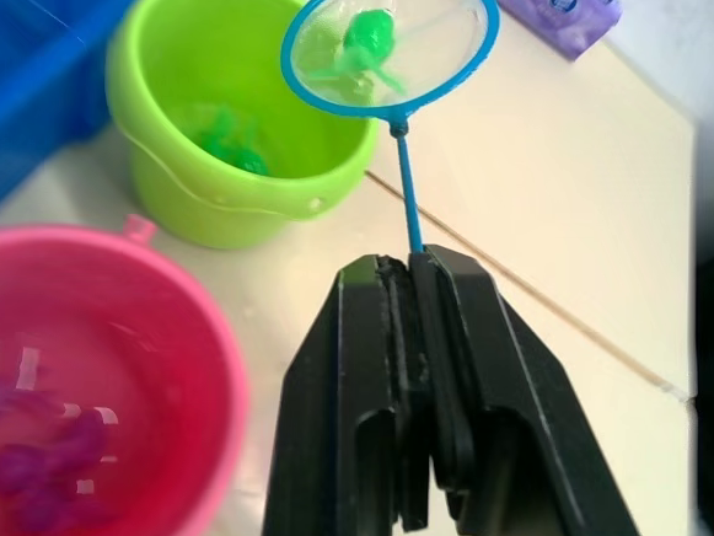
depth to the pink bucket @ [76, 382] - 197 mm.
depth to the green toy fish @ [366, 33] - 178 mm.
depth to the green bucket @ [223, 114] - 258 mm.
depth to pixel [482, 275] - 74 mm.
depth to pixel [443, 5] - 174 mm.
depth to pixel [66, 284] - 173 mm.
